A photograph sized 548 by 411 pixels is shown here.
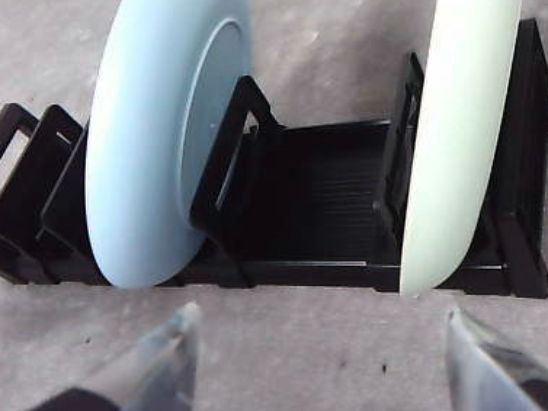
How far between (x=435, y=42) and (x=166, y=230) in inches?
7.14

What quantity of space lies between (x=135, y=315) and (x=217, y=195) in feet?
0.394

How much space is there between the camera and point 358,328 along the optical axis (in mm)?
361

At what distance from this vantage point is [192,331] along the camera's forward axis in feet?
0.438

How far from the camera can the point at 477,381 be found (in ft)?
0.359

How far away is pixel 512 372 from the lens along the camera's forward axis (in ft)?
0.329

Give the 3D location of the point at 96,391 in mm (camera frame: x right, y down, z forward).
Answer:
(-25, 27, 96)

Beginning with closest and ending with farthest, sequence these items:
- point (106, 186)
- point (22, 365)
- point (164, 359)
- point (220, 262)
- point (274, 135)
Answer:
point (164, 359) < point (106, 186) < point (220, 262) < point (274, 135) < point (22, 365)

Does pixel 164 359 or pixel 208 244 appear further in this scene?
pixel 208 244

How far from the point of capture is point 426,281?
25.8 centimetres

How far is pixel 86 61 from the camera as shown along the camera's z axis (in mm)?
665

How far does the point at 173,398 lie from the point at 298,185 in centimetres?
32.8

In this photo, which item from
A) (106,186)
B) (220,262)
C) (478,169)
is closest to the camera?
(478,169)

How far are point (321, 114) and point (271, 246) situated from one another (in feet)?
0.367

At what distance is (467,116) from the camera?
209 mm

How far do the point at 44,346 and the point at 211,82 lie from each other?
242 millimetres

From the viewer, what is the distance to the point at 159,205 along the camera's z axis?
1.042 feet

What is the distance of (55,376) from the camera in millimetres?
452

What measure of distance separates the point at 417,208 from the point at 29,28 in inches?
26.12

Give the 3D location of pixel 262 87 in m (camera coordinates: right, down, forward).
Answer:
(-0.009, -0.093, 0.516)

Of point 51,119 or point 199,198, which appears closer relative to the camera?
point 199,198

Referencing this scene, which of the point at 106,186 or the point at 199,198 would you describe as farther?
the point at 199,198

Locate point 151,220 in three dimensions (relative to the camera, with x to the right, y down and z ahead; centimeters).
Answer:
(-5.8, 0.7, 31.8)
